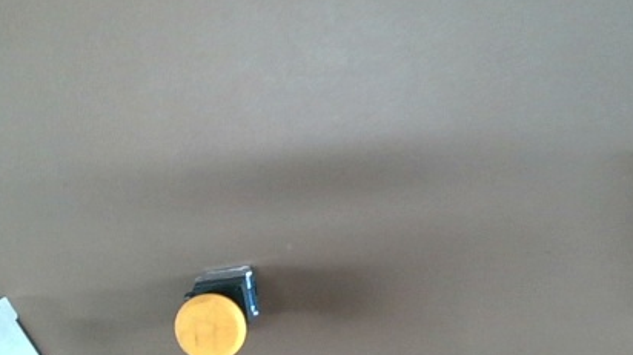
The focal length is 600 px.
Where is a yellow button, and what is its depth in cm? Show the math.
Pixel: (211, 326)
Edges: (175, 328), (246, 328)
Size in the image = 246 − 175 = 71 px
Actual size ≈ 3.9 cm
Depth = focal length × actual size / size in the image = 600 × 3.9 / 71 = 33.0 cm
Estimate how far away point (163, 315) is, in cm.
40.3
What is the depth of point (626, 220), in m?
0.386
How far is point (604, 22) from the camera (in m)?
0.368
